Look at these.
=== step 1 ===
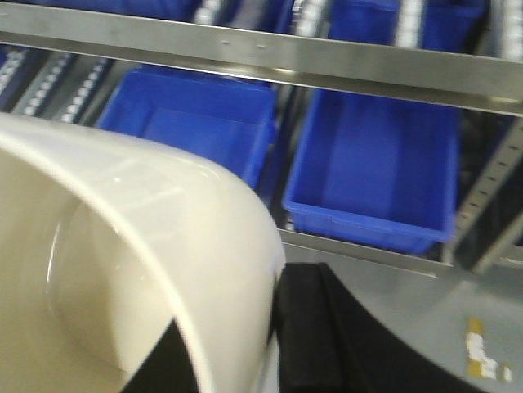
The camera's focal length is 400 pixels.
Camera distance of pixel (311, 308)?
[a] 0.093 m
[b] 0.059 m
a
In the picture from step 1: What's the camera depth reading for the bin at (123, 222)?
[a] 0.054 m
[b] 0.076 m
b
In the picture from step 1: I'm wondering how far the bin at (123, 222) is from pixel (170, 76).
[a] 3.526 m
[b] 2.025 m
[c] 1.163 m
c
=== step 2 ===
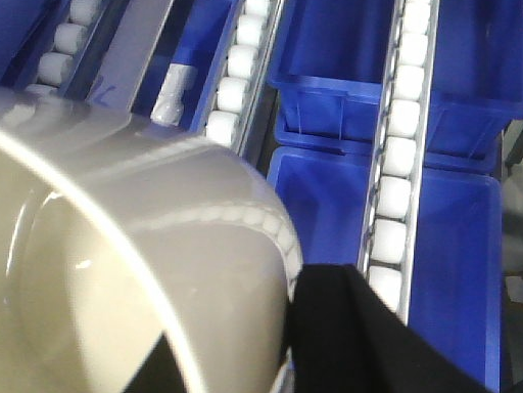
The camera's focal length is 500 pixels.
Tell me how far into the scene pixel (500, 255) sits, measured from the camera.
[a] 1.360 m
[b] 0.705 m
b
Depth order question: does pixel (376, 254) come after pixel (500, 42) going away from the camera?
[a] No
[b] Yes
a
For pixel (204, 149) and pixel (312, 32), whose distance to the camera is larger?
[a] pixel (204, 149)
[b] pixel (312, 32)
b
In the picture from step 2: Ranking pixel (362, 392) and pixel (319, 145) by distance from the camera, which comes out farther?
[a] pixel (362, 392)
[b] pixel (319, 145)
b
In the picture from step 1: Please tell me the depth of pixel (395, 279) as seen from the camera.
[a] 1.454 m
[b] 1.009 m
b
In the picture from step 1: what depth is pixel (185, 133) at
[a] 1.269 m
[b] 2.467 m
a
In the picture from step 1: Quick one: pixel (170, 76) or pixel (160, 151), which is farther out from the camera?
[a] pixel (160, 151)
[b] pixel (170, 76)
b
